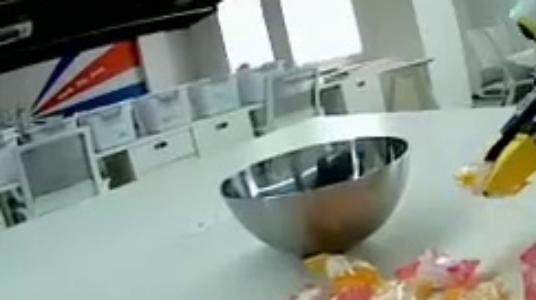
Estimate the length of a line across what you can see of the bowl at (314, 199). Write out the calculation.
Real size ≈ 15.9 cm
Edges: (233, 211), (403, 187)
Size in pixels = √((403 − 233)² + (211 − 187)²) = 172 px
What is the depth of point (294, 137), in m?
1.26
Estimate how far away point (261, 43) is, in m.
5.71
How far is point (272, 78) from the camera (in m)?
2.98
